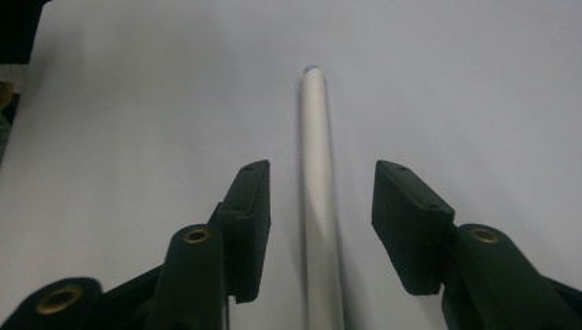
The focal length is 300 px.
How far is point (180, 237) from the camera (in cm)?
6.5
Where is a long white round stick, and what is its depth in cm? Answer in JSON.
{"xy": [324, 290], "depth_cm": 11.4}
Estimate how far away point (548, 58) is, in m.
0.176
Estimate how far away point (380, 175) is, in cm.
8.7
